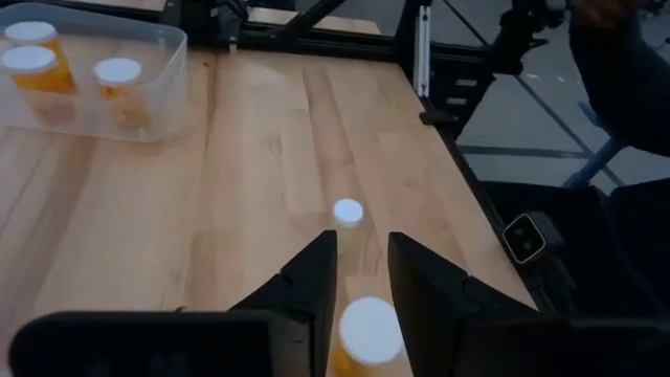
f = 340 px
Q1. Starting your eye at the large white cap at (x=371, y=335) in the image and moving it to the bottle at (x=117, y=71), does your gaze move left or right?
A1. left

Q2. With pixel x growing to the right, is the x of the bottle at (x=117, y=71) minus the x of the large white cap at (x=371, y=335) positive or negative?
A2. negative

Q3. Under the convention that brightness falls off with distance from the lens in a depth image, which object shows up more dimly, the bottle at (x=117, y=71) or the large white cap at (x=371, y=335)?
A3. the bottle

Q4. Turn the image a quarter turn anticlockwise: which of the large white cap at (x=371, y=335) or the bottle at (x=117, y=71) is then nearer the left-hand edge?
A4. the bottle

